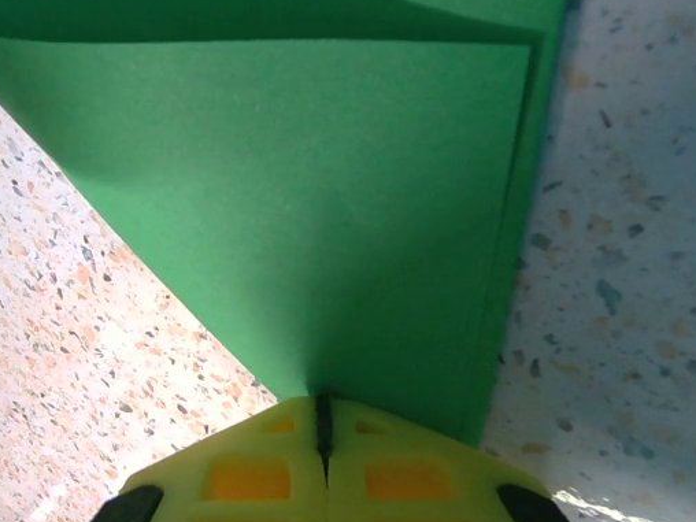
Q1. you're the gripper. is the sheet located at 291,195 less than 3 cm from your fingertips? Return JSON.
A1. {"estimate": false}

